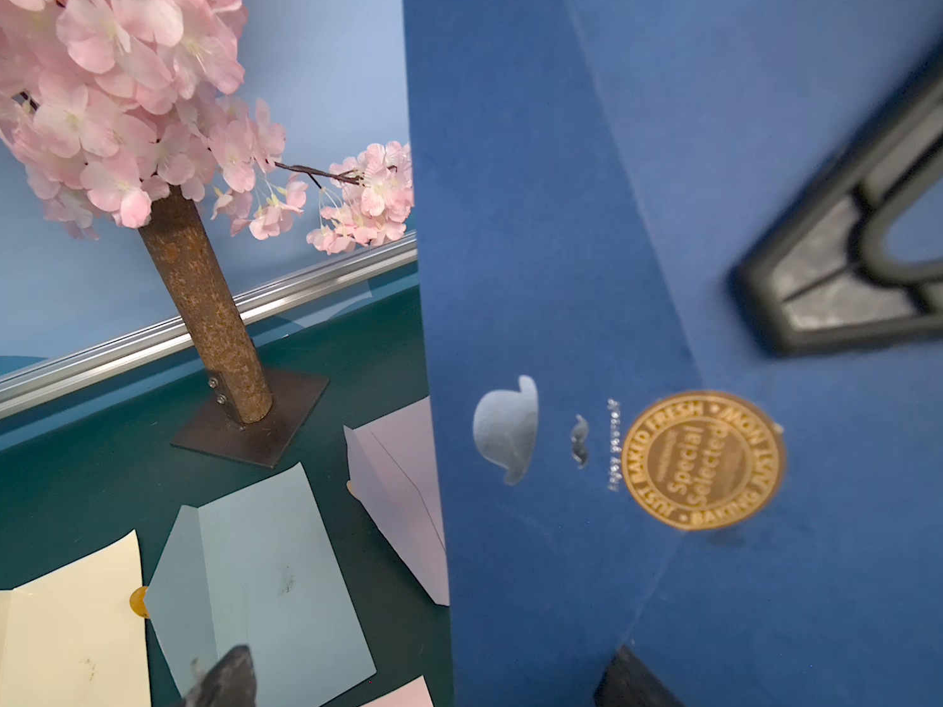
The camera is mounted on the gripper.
How far must the jaws travel forward to reach the level of the blue envelope near (624, 131)?
0.7 inches

What's the sideways correction so the jaws line up with the round gold seal?
A: right 1.9 inches
B: left 1.9 inches
A: right 1.9 inches

For the lavender envelope near (392, 461), what's the left/right correction for the gripper?
A: left 1.3 inches
B: right 1.3 inches
A: left 1.3 inches

How far is the lavender envelope near (392, 461) beyond where the jaws currently end, along the gripper axis?
A: 6.7 inches
B: 12.2 inches
C: 3.7 inches
B: 12.2 inches

The blue envelope near (624, 131), left or right of the fingertips, and how much?
A: left 1.3 inches
B: right 1.3 inches
B: right 1.3 inches

